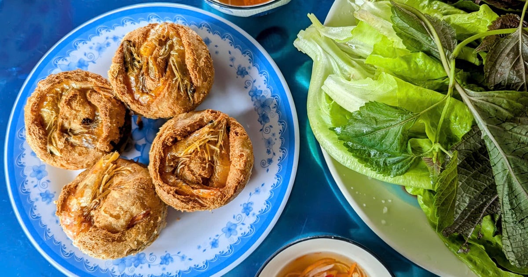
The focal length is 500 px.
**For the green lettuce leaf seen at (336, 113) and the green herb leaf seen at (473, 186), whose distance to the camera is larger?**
the green lettuce leaf

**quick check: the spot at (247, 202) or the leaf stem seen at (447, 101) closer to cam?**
the leaf stem seen at (447, 101)

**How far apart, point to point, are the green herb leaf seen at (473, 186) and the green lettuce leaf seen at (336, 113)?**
11.2 cm

